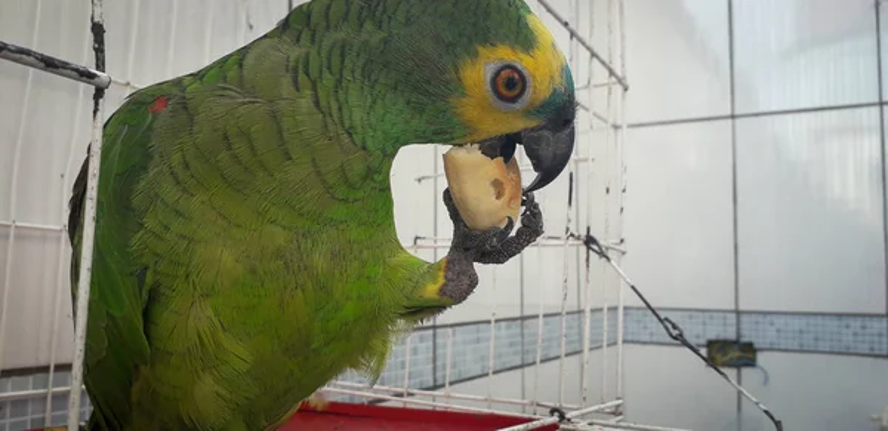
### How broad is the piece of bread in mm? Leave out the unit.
25

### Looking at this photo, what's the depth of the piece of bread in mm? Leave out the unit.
324

